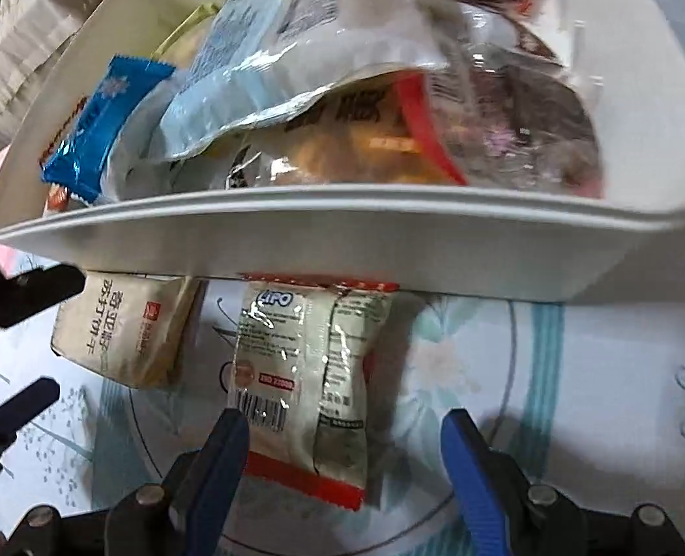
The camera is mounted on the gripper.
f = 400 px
Point (90, 252) and point (340, 109): which of them is farther from the lens?
Options: point (340, 109) | point (90, 252)

point (90, 252)

Find the depth of point (324, 230).
Options: 0.094 m | 0.567 m | 0.171 m | 0.311 m

0.094 m

Tell me the distance from the viewpoint to point (152, 222).
Options: 0.102 m | 0.063 m

0.102 m

At what distance from the camera does point (536, 79) appear?
Options: 0.075 m | 0.214 m | 0.126 m

0.126 m

Looking at this photo, would you say point (283, 161) is nearer to the camera than point (510, 218)?
Options: No | Yes

No

